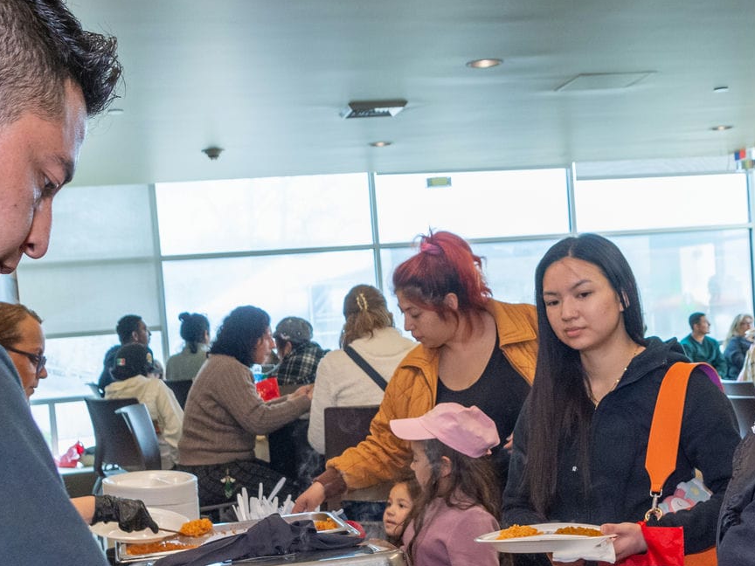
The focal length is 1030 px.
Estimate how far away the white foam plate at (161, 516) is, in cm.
276.2
